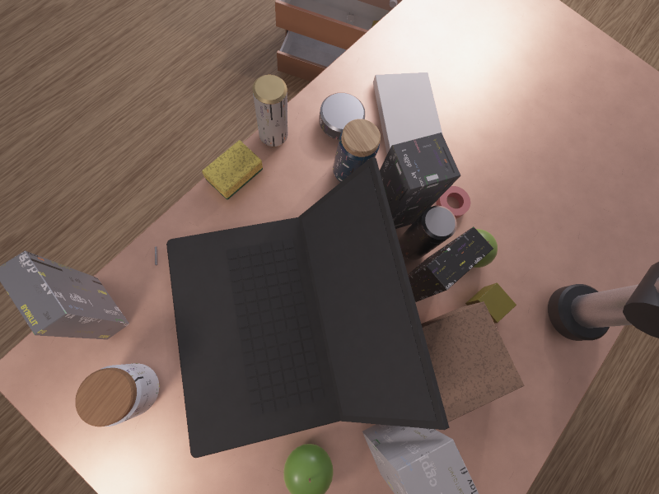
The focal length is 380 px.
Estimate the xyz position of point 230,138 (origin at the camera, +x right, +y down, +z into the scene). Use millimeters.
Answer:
(-393, -429, 1490)

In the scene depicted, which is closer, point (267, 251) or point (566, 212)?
point (267, 251)

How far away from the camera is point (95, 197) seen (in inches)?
54.12

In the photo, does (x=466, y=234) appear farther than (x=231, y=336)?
No

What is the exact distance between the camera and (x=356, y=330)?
0.534 metres

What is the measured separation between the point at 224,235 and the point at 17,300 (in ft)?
0.930

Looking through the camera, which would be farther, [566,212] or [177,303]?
[566,212]

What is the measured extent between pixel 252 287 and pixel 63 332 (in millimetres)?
254

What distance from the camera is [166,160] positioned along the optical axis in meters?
1.440

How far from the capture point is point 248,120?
1519 millimetres

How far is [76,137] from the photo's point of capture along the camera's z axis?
4.687 feet

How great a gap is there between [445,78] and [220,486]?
83.6cm

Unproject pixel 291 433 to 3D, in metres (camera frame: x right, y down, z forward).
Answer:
(-0.057, 0.280, 0.564)

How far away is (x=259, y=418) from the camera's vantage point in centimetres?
56.4

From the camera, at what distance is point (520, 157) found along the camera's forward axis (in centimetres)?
74.6

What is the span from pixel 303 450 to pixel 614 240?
679 millimetres

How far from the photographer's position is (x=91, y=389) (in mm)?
477

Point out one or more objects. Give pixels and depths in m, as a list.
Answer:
- box (448, 264): 0.481 m
- can (271, 109): 0.588 m
